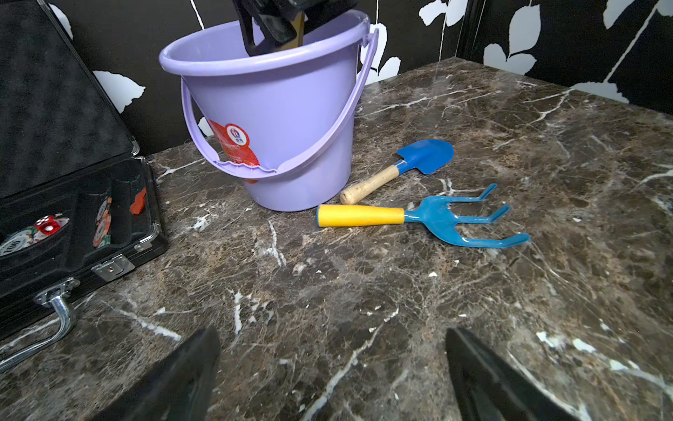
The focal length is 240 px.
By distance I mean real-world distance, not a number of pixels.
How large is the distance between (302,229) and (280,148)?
10.1 centimetres

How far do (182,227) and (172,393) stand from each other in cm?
29.2

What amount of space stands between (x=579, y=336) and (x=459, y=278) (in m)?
0.089

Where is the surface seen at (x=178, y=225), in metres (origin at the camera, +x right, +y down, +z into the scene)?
(-0.206, 0.027, 0.321)

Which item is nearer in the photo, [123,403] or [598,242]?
[123,403]

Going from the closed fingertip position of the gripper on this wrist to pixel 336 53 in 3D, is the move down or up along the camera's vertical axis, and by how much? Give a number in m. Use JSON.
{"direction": "up", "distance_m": 0.167}

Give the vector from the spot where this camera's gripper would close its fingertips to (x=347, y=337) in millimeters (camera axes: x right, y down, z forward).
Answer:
(14, 57, 108)

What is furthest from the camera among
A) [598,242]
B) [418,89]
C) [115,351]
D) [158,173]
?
[418,89]

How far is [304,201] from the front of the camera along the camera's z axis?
0.294 metres

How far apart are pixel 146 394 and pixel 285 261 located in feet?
0.653

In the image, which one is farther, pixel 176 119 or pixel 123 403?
pixel 176 119

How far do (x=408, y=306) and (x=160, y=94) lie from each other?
0.536 m

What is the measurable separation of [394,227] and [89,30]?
0.534 meters

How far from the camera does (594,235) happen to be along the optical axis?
0.244m

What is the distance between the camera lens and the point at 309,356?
0.645 ft

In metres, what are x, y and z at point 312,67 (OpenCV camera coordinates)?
(-0.014, -0.102, 0.189)

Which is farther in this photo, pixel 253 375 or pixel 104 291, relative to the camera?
pixel 104 291

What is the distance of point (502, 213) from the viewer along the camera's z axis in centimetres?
26.7

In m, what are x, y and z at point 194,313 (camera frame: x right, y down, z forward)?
(-0.134, 0.101, 0.233)

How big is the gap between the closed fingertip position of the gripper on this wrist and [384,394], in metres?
0.120

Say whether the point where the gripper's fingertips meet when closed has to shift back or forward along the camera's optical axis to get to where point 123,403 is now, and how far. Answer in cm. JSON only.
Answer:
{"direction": "back", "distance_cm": 3.3}

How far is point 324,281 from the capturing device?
0.792ft

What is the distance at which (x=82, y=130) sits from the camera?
1.157 ft

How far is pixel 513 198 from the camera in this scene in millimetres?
290

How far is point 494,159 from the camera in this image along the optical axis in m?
0.343

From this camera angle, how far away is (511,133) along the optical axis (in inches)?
15.04

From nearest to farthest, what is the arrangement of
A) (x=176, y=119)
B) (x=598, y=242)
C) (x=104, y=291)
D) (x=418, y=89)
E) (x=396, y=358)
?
(x=396, y=358) → (x=598, y=242) → (x=104, y=291) → (x=176, y=119) → (x=418, y=89)
